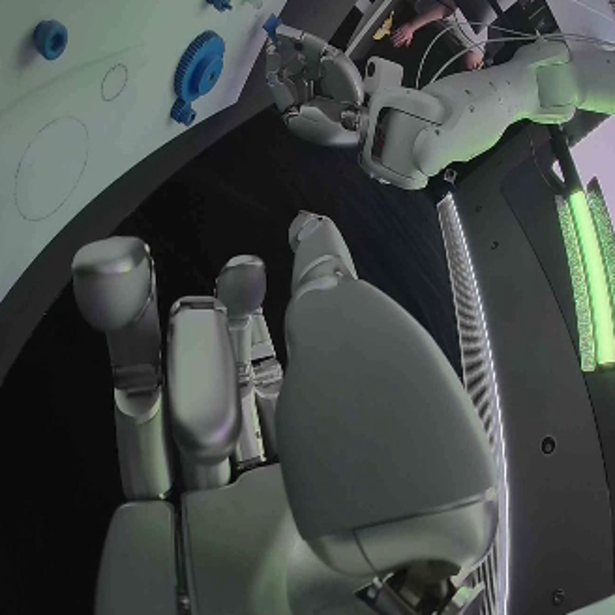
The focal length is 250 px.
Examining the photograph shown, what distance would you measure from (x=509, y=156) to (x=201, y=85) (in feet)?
10.12

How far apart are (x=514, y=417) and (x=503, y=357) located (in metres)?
0.37

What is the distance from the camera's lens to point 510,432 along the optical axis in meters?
1.19

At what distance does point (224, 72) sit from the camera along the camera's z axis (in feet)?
0.81

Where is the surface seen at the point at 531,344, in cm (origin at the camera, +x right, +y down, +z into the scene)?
(148.9, 19.0, 127.1)

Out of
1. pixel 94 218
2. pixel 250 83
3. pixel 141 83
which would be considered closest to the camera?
pixel 141 83

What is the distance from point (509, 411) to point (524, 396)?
125 mm

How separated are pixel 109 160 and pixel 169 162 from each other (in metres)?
0.14

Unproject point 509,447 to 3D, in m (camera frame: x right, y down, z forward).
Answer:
(1.244, 0.688, 1.162)

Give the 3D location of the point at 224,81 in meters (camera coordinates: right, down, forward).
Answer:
(-0.107, -0.232, 0.264)

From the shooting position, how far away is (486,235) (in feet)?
6.46

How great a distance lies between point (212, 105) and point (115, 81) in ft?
0.63

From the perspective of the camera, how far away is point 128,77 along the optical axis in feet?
0.41

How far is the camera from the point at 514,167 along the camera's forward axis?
187.6 cm

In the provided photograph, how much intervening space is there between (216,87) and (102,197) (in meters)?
0.17

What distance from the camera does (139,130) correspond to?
176mm

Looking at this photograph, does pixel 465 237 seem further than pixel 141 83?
Yes

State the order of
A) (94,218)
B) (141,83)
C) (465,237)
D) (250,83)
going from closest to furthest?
1. (141,83)
2. (94,218)
3. (250,83)
4. (465,237)

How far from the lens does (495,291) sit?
5.548 feet

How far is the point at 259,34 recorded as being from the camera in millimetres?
249

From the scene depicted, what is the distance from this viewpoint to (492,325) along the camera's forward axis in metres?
1.62
